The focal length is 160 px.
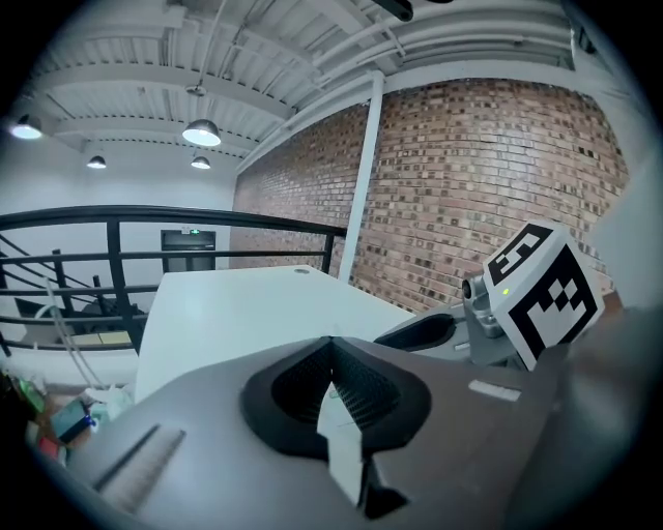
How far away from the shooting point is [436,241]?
35.35 inches

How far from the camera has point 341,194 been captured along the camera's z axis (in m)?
1.463

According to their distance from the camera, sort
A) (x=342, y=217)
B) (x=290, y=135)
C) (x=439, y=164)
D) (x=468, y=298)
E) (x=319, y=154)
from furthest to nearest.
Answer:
(x=290, y=135) > (x=319, y=154) > (x=342, y=217) > (x=439, y=164) > (x=468, y=298)

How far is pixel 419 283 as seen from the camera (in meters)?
0.988

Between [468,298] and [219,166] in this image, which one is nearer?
[468,298]

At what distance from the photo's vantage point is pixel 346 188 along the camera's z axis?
1417 millimetres

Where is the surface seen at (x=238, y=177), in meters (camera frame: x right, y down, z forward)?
(-3.177, -2.948, 4.645)

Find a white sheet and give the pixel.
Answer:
[343,439]

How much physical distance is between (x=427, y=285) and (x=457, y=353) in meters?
1.033

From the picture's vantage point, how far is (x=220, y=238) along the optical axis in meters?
5.126

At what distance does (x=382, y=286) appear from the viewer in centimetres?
118.4

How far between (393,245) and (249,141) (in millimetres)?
4541

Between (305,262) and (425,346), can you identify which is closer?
(425,346)

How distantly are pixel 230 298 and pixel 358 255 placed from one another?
1118mm

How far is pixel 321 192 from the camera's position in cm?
165.9

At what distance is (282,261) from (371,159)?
1.790 metres

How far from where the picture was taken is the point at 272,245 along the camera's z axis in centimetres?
252.6

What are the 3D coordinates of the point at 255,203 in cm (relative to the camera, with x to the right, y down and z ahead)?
(-167.9, -131.9, 322.9)
